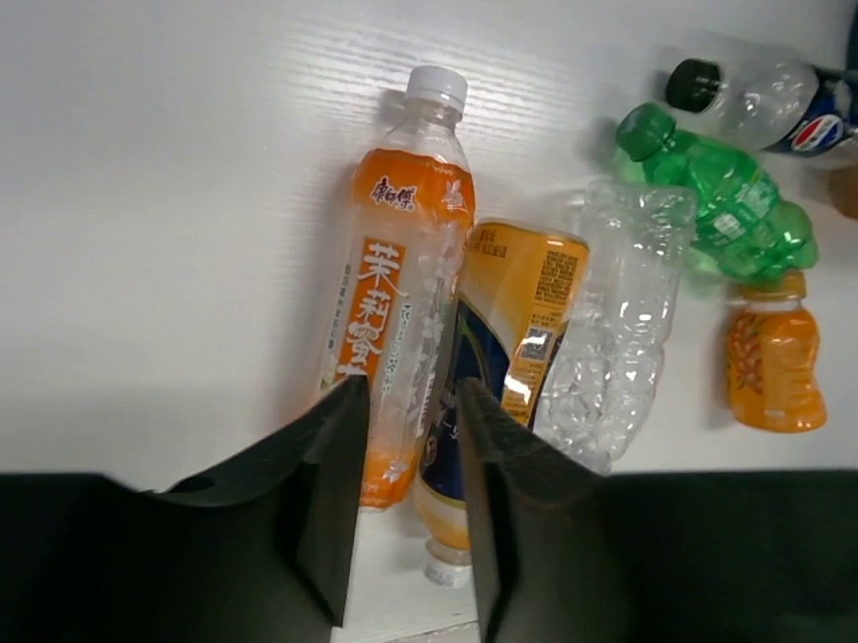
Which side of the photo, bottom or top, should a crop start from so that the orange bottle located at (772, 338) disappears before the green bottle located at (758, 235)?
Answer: bottom
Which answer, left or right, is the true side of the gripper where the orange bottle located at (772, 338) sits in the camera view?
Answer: right
